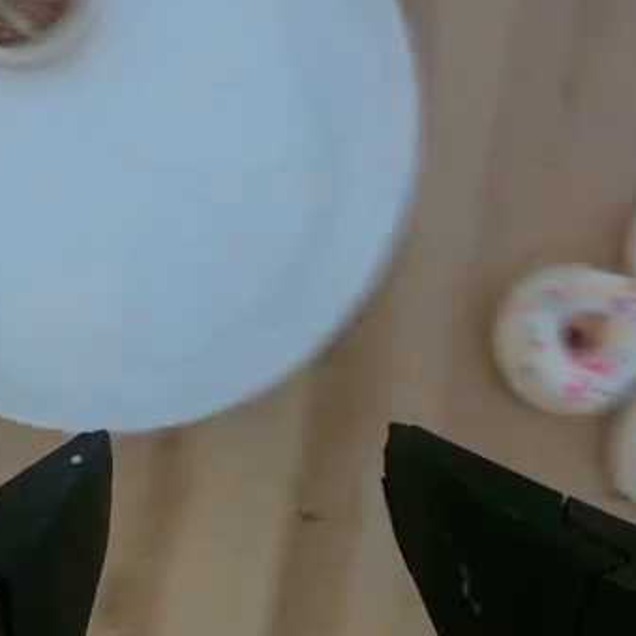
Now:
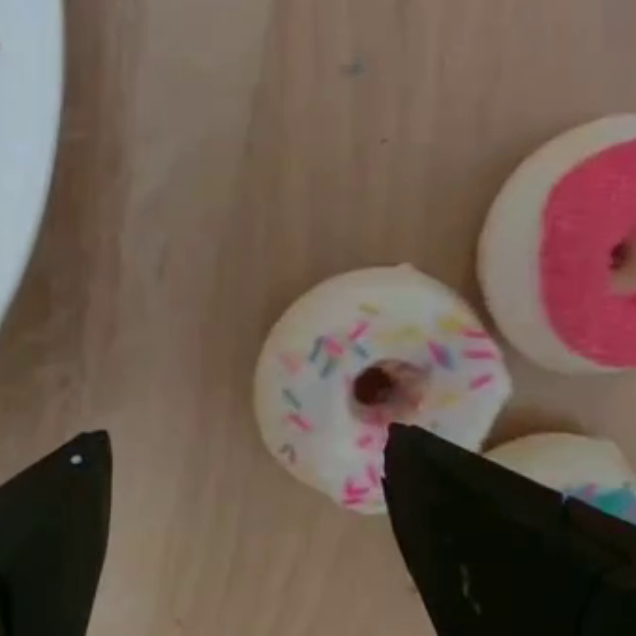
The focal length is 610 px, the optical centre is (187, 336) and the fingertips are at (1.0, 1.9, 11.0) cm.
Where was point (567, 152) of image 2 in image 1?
out of view
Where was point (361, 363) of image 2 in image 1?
[571, 307]
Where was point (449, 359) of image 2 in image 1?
[623, 306]
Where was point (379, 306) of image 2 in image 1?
[575, 276]
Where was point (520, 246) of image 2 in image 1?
out of view
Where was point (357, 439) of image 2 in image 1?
[572, 358]
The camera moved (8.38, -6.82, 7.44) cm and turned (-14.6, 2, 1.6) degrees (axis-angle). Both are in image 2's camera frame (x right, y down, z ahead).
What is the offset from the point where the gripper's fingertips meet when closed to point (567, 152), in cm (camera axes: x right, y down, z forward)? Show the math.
Same point in image 1: out of view, so can't triangulate
Depth by eye ≈ 11.3 cm
Right of the camera = (x - centre x) * depth / focal length = (567 - 187) * 11.3 / 610 = 7.0 cm
Down from the camera = (y - centre y) * depth / focal length = (152 - 336) * 11.3 / 610 = -3.4 cm
From the fingertips = (right, down, depth) - fingertips = (7.0, -3.4, 11.3) - (1.0, 1.9, 11.0) = (6.0, -5.3, 0.3) cm
Between the fingers? no
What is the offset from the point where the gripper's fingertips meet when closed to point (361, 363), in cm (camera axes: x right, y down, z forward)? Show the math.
Same point in image 1: (571, 307)
Lens distortion: small
With the camera's turn undone = (571, 307) rotated by (14.6, -2, -1.6) degrees = (556, 137)
Shift in y = 137 - 363 = -226 px
Pixels from centre = 137 - 336 = -199 px
Depth = (focal length * move down - pixels from centre * move ahead) / shift = (610 * (-6.82) - (-199) * 7.44) / (-226) = (-4160.2 - (-1480.56)) / (-226) = -2679.64 / (-226) = 11.9 cm
Right of the camera = (x - centre x) * depth / focal length = (361 - 187) * 11.9 / 610 = 3.4 cm
Down from the camera = (y - centre y) * depth / focal length = (363 - 336) * 11.9 / 610 = 0.5 cm
From the fingertips = (right, down, depth) - fingertips = (3.4, 0.5, 11.9) - (1.0, 1.9, 11.0) = (2.4, -1.4, 0.9) cm
Between the fingers? maybe
